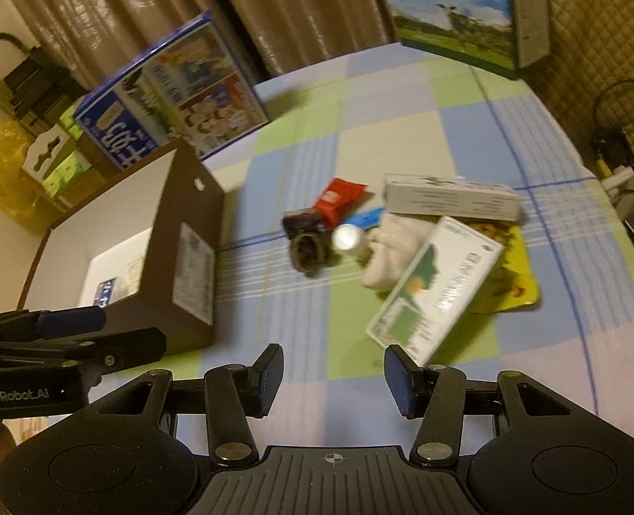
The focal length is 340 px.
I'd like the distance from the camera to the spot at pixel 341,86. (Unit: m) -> 0.559
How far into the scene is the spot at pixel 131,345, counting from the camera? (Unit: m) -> 0.150
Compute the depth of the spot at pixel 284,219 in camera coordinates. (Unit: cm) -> 34.8
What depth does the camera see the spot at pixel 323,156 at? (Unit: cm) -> 46.1
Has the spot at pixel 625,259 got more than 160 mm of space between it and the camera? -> yep
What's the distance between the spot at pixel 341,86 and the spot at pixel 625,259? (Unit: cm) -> 51.5
